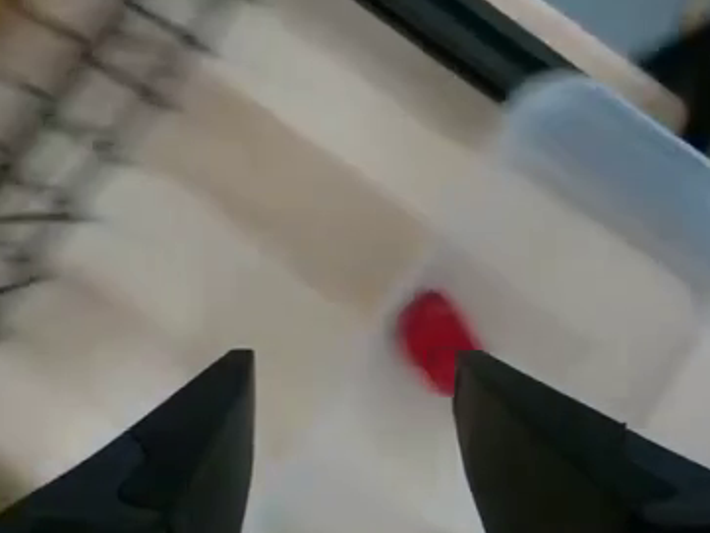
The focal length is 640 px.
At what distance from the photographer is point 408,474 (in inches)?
9.40

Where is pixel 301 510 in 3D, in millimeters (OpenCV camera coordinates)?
(-20, 90, 234)

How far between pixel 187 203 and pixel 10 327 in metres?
0.080

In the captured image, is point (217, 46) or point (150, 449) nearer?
point (150, 449)

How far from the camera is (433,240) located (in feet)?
0.799

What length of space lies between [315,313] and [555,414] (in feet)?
0.525

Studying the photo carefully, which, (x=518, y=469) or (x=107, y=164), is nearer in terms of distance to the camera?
(x=518, y=469)

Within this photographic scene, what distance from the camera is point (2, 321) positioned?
0.225 meters

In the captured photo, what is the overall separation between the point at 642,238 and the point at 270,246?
0.142 meters

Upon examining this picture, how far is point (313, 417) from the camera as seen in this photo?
0.774ft

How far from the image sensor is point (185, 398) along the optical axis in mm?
83

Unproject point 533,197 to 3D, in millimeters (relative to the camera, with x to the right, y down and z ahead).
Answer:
(67, -26, 248)

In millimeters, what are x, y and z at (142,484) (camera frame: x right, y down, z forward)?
(-21, 21, 61)

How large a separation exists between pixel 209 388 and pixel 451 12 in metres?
0.187

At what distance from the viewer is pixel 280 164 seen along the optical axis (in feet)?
0.780

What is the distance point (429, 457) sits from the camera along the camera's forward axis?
0.787ft

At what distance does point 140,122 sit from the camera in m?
0.232

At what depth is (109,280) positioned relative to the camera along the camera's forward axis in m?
0.229

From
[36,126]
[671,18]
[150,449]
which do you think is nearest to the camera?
[150,449]

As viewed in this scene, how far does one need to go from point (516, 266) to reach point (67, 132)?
0.175 m

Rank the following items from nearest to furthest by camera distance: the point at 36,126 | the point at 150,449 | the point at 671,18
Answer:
1. the point at 150,449
2. the point at 36,126
3. the point at 671,18

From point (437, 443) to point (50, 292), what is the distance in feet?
0.507

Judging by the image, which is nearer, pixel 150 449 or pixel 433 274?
pixel 150 449
